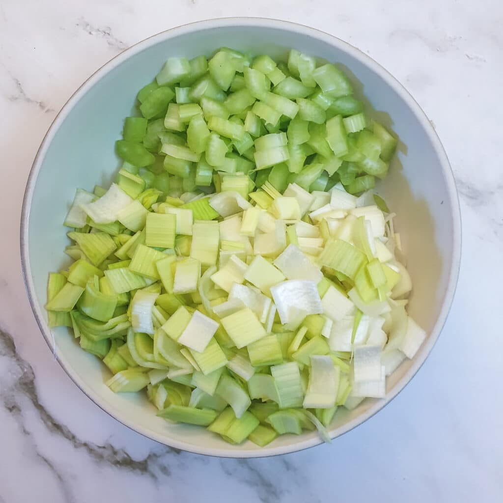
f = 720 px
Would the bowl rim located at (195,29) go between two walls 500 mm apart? Yep.
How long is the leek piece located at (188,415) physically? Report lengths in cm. 2.9 cm.
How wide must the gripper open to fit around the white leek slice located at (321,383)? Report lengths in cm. 1.5 cm.
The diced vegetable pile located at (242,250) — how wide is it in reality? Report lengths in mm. 168 mm.
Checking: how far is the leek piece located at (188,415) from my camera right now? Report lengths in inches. 13.9 in.
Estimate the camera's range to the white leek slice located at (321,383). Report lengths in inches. 13.8 in.
